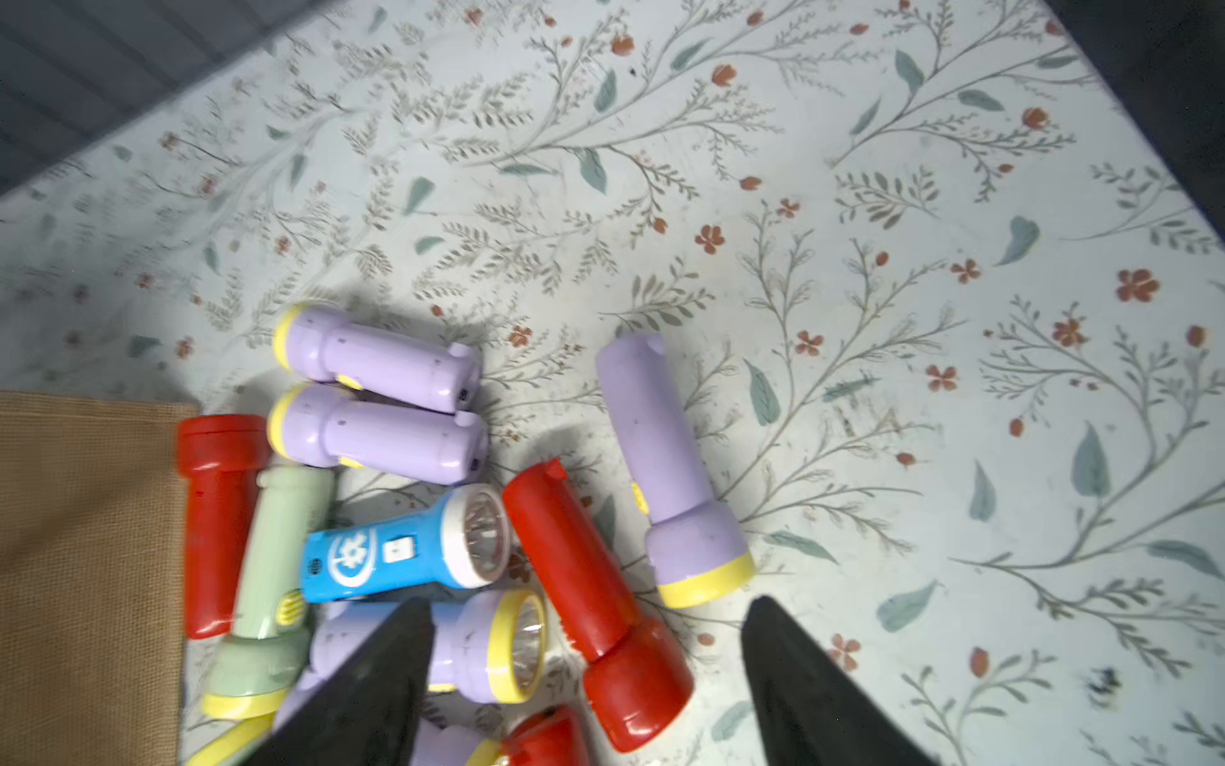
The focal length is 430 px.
Does a push to the left in the image carry the lilac flashlight located at column 329, row 349 away from or toward the red flashlight located at column 635, row 679? -> away from
Would the NumPy slice img[:, :img.shape[1] // 2] include the lilac flashlight located at column 329, row 349? -> yes
